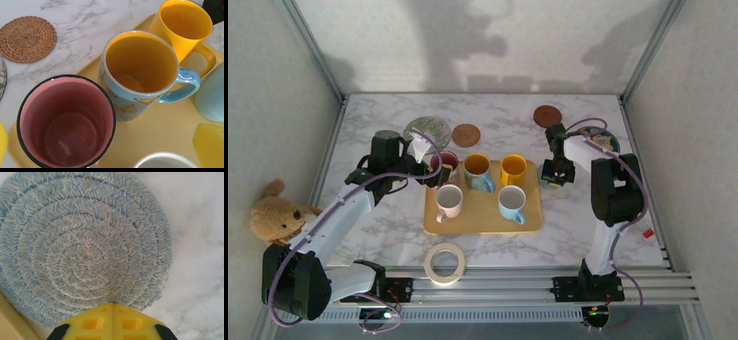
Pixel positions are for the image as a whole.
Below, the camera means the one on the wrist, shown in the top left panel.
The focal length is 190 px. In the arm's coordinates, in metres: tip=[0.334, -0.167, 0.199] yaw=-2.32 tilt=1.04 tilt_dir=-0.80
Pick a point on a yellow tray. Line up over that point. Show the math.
Yellow tray: pixel (156, 128)
Going straight down, the gripper lands at: (91, 152)
Error right in the picture ≈ 0.103 m
Error up in the picture ≈ 0.049 m
Picture right, in the arm's axes = (cos(yaw), sin(yaw)) = (cos(-2.32), sin(-2.32)) = (-0.681, -0.732)
Picture up, in the arm's axes = (-sin(yaw), cos(yaw)) = (0.732, -0.681)
Move = error right · picture right + error up · picture up = 0.103 · (-0.681, -0.732) + 0.049 · (0.732, -0.681) = (-0.034, -0.109) m
New position = tip + move = (0.334, -0.167) + (-0.034, -0.109) = (0.300, -0.276) m
Distance to move = √((-0.034)² + (-0.109)²) = 0.114 m
Lined up to begin with (within 0.02 m)? 0.114 ≥ 0.02, so no
